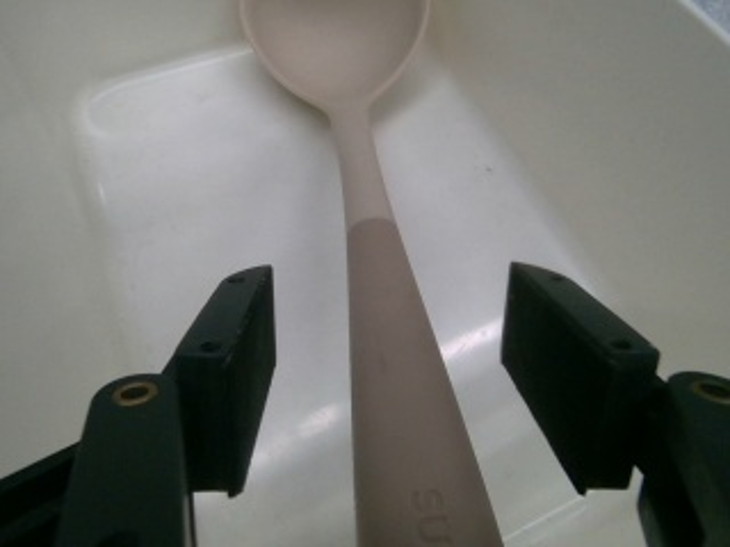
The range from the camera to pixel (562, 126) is 20.1 cm.
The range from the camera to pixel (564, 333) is 7.9 cm.
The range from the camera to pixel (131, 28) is 22.2 cm.
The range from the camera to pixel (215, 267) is 19.9 cm.
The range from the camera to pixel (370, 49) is 23.5 cm.
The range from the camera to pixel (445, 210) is 22.0 cm.
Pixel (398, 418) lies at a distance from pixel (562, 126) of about 16.9 cm.
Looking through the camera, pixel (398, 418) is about 7.1 cm away.
